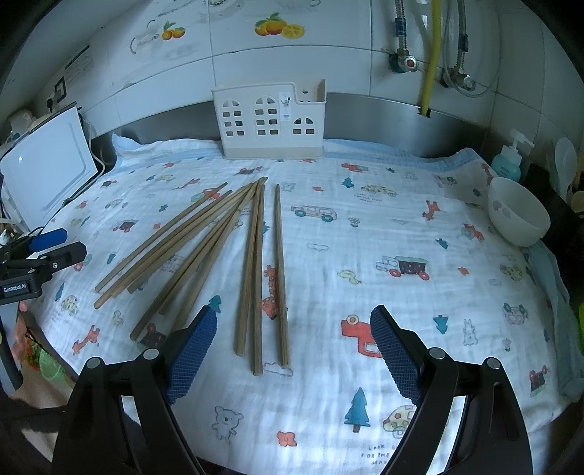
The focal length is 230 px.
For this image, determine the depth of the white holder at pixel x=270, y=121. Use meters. Approx. 0.329 m.
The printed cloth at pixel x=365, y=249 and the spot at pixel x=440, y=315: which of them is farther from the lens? The printed cloth at pixel x=365, y=249.
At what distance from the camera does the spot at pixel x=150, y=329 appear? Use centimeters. Approx. 16.3 cm.
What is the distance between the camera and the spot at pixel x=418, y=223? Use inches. Approx. 9.7 in.
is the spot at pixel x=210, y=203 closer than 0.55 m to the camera Yes.
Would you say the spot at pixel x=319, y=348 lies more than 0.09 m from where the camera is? Yes.
